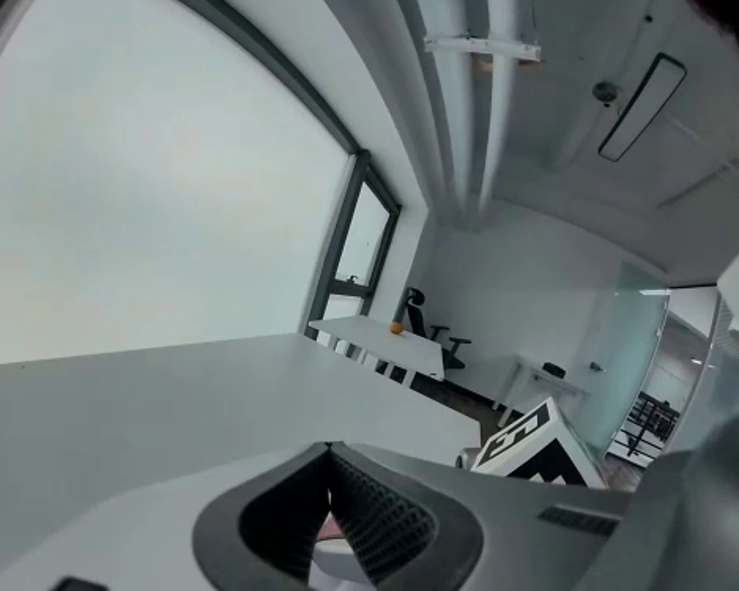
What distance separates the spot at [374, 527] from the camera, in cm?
6.4 centimeters.

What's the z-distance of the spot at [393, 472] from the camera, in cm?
7.0 centimeters.

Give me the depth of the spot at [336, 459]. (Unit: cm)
8.3 centimeters.

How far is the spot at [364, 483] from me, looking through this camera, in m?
0.069 meters.

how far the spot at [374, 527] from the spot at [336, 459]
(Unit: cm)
3.0 centimeters.

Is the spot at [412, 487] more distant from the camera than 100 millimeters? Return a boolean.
False

